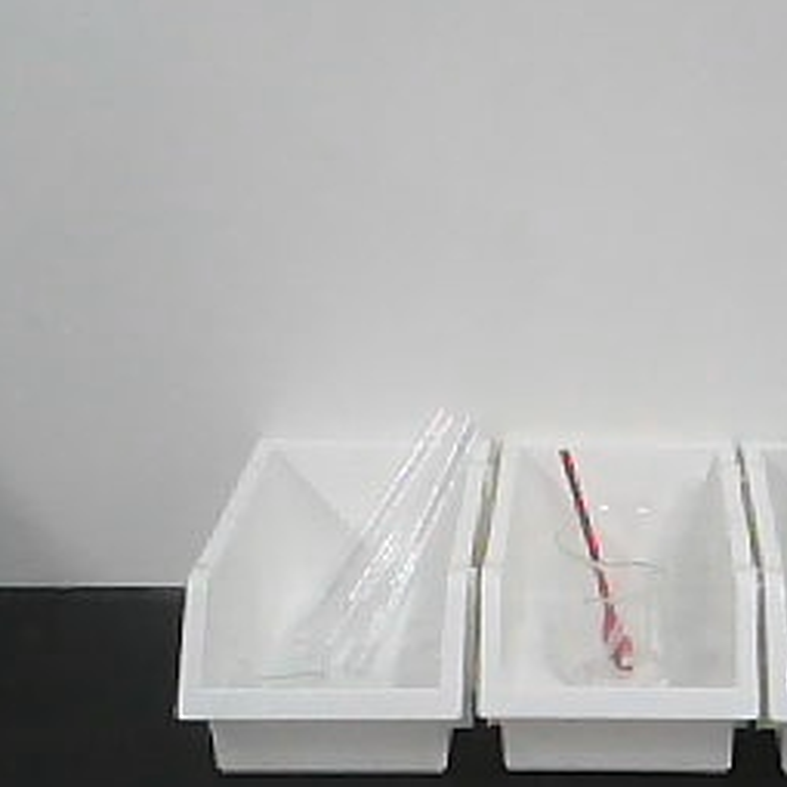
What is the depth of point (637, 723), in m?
0.840
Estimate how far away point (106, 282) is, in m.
0.969
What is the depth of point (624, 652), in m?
0.959
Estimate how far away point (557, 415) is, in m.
1.008
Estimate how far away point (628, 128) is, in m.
0.924
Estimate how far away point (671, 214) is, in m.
0.950
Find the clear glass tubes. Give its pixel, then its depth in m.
(396, 553), 0.998 m
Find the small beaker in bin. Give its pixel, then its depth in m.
(634, 584), 1.001 m
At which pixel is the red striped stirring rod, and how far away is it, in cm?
(621, 646), 96.0 cm
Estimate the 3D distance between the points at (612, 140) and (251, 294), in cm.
24.9
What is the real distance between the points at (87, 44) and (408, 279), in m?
0.235
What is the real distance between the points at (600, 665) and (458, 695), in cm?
15.5
